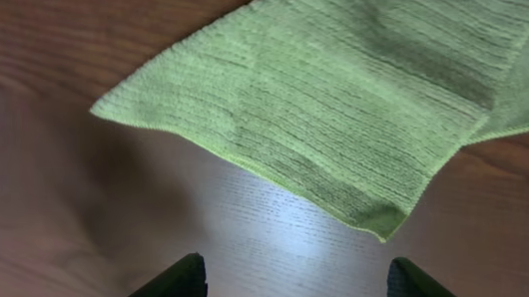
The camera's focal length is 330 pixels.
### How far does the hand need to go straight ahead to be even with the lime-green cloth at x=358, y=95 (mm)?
Still 160 mm.

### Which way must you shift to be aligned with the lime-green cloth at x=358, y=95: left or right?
From what I can see, right.

